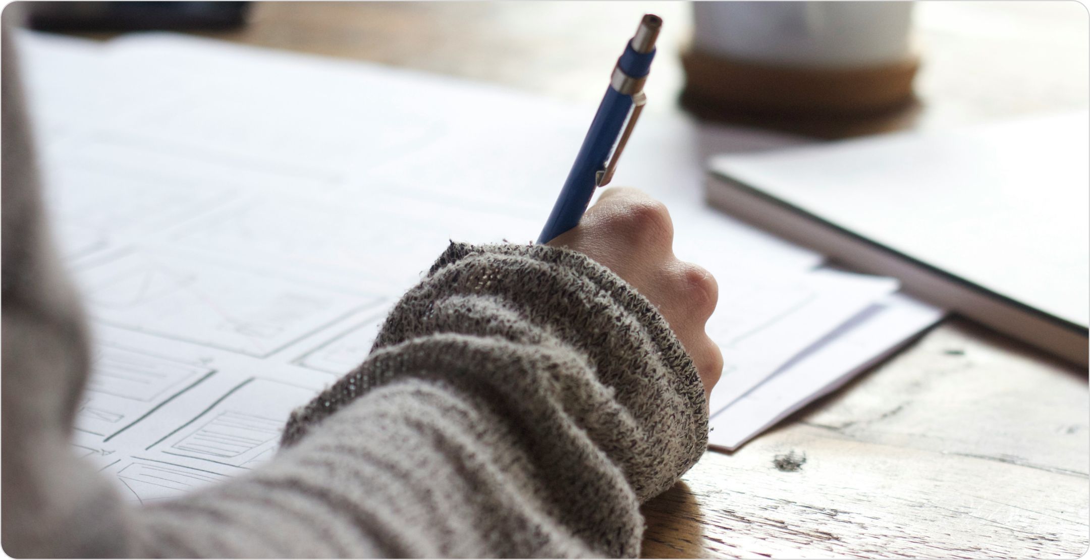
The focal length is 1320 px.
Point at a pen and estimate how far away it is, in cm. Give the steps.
Position in the image: (607, 130)
Endpoints: (548, 241), (657, 16)
Span in the image = sqrt((657 - 548)^2 + (241 - 16)^2) = 250 px
True span ≈ 8.1 cm
Distance = focal length * true span / span in the image = 1320 * 8.1 / 250 = 42.8 cm
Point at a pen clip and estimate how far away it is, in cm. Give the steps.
Position in the image: (622, 141)
Endpoints: (600, 185), (642, 92)
Span in the image = sqrt((642 - 600)^2 + (185 - 92)^2) = 102 px
True span ≈ 3.4 cm
Distance = focal length * true span / span in the image = 1320 * 3.4 / 102 = 44.0 cm
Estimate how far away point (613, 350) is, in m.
0.394
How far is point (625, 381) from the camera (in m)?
0.395
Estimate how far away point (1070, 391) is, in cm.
48.3
